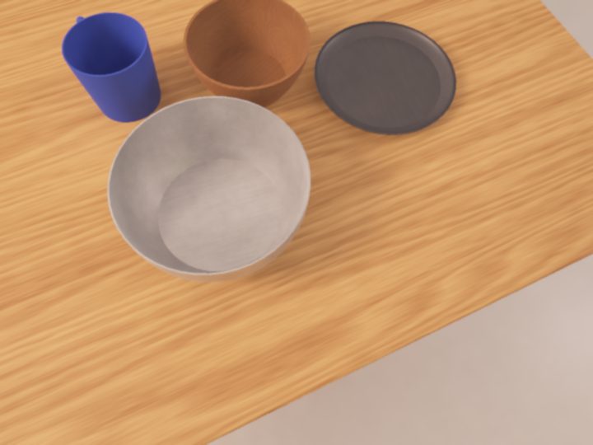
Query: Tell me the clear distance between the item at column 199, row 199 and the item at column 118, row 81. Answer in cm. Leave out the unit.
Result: 6.1
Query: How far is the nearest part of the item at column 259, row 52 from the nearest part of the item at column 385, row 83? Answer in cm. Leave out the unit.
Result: 2.7
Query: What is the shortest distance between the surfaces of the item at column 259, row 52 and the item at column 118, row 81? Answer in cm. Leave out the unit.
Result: 3.8
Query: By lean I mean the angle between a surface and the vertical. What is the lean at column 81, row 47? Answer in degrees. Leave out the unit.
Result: 4
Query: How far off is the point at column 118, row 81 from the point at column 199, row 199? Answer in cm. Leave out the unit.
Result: 15.9
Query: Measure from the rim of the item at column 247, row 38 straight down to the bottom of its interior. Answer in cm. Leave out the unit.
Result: 7.0
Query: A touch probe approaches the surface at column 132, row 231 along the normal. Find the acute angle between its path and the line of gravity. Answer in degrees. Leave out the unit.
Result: 74
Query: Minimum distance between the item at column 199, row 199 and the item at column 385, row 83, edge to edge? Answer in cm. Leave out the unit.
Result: 10.0
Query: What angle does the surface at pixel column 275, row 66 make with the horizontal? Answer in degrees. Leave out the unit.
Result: 1
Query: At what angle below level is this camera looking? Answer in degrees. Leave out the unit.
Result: 67
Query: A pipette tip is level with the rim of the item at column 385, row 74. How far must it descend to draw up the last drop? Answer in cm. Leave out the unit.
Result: 1.1
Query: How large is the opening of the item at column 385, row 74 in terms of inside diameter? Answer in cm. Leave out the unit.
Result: 18.7
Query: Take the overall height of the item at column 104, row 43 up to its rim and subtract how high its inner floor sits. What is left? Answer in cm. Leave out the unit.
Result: 8.9
